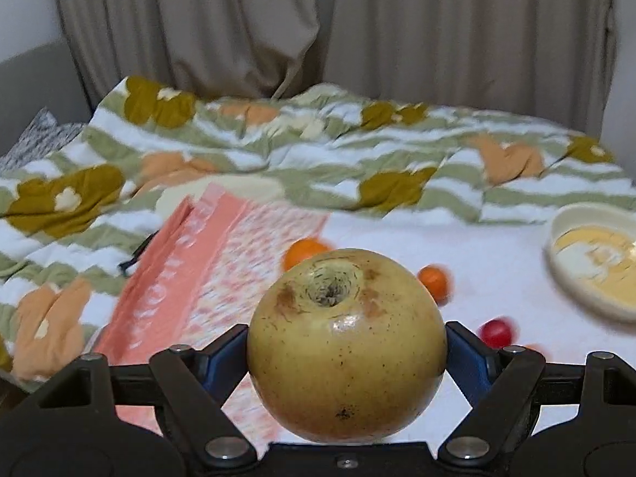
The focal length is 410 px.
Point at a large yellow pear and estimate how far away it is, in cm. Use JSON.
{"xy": [348, 341], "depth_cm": 11.3}
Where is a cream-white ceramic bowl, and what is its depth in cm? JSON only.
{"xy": [585, 213], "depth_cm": 46.9}
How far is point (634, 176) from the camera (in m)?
1.120
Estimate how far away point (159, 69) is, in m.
1.374
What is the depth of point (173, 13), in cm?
121.8
